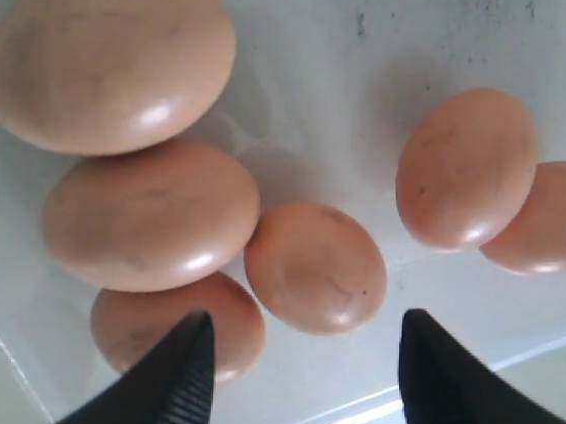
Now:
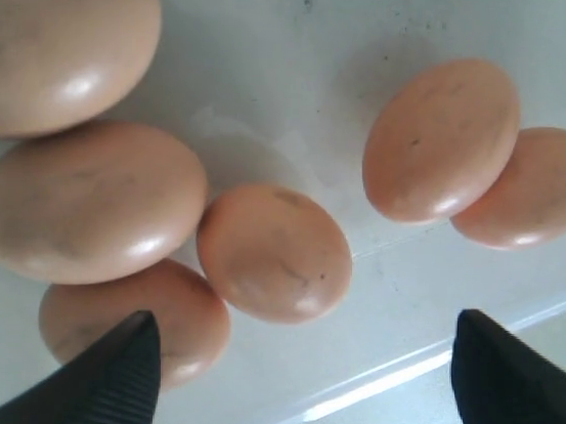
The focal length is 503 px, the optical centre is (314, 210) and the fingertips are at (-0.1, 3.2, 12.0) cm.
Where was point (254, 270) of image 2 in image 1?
[300, 284]
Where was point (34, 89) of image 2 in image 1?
[123, 115]
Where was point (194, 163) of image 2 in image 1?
[250, 183]
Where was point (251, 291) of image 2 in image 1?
[293, 304]
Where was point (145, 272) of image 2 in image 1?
[198, 283]
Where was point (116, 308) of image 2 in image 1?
[167, 315]
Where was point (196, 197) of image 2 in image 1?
[250, 215]
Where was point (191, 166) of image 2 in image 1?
[248, 186]
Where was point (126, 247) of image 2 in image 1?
[187, 260]
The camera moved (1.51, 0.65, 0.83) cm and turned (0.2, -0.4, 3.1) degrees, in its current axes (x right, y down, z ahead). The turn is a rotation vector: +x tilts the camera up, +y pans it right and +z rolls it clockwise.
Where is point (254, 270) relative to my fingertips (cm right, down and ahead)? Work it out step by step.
Same point in image 1: (300, 284)
Lens distortion: small
With the camera's turn undone = (300, 284) rotated by (-0.2, 0.4, -3.1) degrees = (308, 286)
Disparity in x = 308 - 254 = 54 px
Pixels from centre = 308 - 314 = -6 px
Depth = (focal length × move right - pixels from centre × move ahead) / disparity = (503 × 1.51 - (-6) × 0.83) / 54 = (759.53 - (-4.98)) / 54 = 764.51 / 54 = 14.2 cm
Right of the camera = (x - centre x) × depth / focal length = (254 - 314) × 14.2 / 503 = -1.7 cm
Down from the camera = (y - centre y) × depth / focal length = (270 - 210) × 14.2 / 503 = 1.7 cm
From the fingertips = (right, down, depth) - fingertips = (-1.7, 1.7, 14.2) - (-0.1, 3.2, 12.0) = (-1.6, -1.5, 2.2) cm
Between the fingers? no
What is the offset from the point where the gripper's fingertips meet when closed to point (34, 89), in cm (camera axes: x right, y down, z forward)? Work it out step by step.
Same point in image 1: (123, 115)
Lens distortion: small
With the camera's turn undone = (123, 115) rotated by (-0.2, 0.4, -3.1) degrees = (122, 127)
Disparity in x = 122 - 34 = 88 px
Pixels from centre = 122 - 314 = -192 px
Depth = (focal length × move right - pixels from centre × move ahead) / disparity = (503 × 1.51 - (-192) × 0.83) / 88 = (759.53 - (-159.36)) / 88 = 918.89 / 88 = 10.4 cm
Right of the camera = (x - centre x) × depth / focal length = (34 - 314) × 10.4 / 503 = -5.8 cm
Down from the camera = (y - centre y) × depth / focal length = (89 - 210) × 10.4 / 503 = -2.5 cm
From the fingertips = (right, down, depth) - fingertips = (-5.8, -2.5, 10.4) - (-0.1, 3.2, 12.0) = (-5.7, -5.7, -1.6) cm
Between the fingers? no
